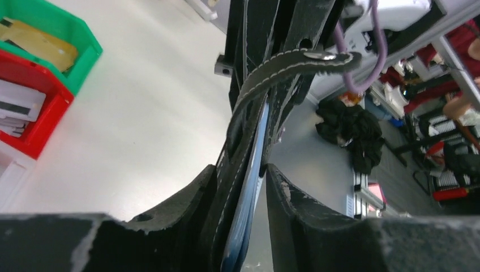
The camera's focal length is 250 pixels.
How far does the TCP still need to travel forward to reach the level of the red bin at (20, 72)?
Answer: 224 mm
